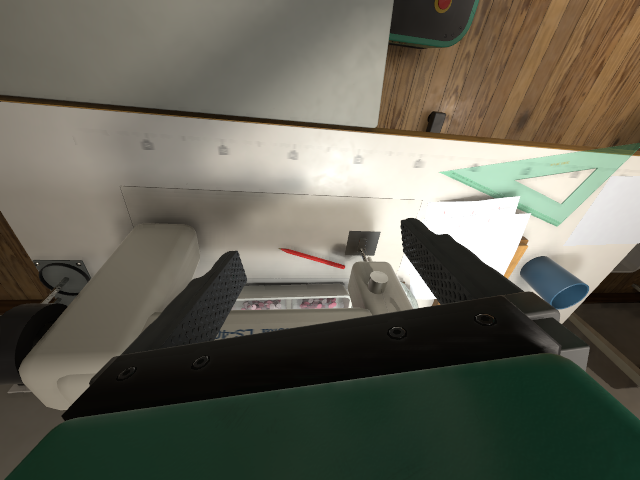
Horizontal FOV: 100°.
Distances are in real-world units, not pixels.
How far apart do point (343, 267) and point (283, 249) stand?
0.125 m

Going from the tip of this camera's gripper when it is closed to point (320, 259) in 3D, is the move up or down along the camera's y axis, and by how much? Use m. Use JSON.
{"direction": "down", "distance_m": 0.029}

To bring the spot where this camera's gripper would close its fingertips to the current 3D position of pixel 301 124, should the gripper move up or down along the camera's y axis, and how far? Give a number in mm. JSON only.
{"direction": "up", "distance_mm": 175}

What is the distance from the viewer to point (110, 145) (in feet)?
1.201

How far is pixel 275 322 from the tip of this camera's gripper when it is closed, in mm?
153

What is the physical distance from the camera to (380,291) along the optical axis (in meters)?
0.356

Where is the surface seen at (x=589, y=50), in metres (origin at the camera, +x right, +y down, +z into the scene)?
(1.058, -0.744, 1.060)

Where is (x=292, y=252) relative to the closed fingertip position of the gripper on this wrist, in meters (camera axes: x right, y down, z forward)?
(-0.051, 0.015, 0.309)

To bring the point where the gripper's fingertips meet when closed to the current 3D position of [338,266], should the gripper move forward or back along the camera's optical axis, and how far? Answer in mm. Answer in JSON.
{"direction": "forward", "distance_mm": 339}

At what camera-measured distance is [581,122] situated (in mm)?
1225

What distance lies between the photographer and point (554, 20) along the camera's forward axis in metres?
0.989

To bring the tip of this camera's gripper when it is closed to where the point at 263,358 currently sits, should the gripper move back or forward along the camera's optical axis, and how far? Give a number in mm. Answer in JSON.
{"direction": "back", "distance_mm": 119}

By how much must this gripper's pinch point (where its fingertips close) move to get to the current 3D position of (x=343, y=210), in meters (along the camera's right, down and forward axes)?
(0.040, -0.059, 0.281)

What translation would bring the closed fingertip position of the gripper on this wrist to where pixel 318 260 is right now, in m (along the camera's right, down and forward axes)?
(-0.003, 0.031, 0.326)

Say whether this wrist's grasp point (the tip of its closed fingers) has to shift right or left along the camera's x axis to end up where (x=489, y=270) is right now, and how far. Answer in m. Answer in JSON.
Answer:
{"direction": "right", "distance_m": 0.063}

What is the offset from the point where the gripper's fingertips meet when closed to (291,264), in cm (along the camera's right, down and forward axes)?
(-5.5, 4.0, 33.6)

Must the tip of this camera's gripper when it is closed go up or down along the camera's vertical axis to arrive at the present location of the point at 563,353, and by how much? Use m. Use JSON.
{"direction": "down", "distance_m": 0.020}

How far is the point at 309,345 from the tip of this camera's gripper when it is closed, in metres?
0.120
